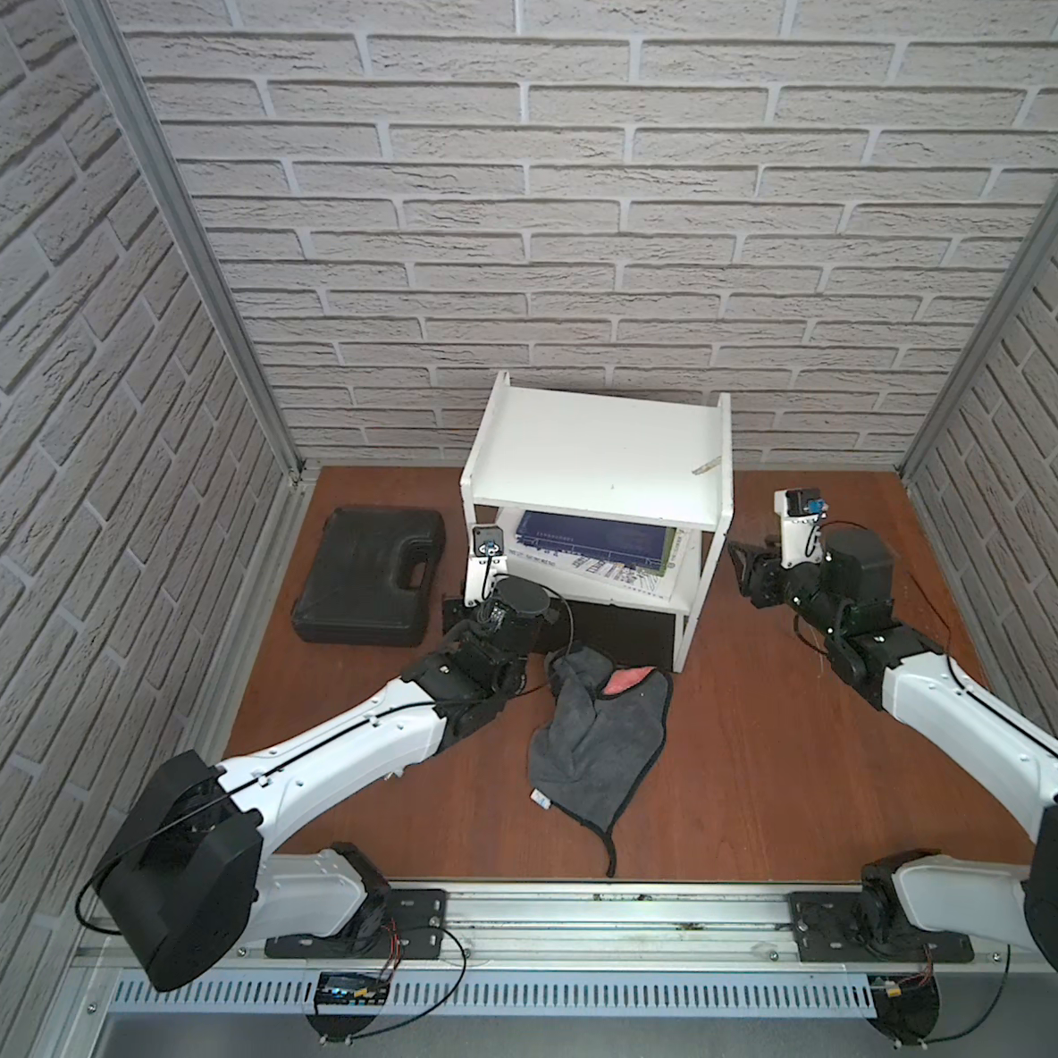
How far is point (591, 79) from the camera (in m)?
0.771
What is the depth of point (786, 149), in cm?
83.6
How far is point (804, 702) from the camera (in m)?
0.933
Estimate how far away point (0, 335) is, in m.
0.613
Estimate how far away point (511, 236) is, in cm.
92.5
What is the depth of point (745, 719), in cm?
92.1
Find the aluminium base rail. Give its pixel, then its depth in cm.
(551, 953), 74.5 cm
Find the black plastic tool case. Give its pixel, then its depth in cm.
(339, 578), 100.2 cm
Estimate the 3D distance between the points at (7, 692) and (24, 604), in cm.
8.6
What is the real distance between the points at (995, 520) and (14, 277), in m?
1.297
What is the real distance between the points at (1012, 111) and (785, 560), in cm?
63.4
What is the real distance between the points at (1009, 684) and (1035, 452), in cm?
35.4
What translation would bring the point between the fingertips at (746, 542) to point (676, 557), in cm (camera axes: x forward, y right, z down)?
1.0, -9.1, 1.9
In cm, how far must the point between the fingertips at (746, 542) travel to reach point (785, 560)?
11.1
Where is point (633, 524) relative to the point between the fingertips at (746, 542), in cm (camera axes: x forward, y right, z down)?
-14.8, -16.5, -2.4
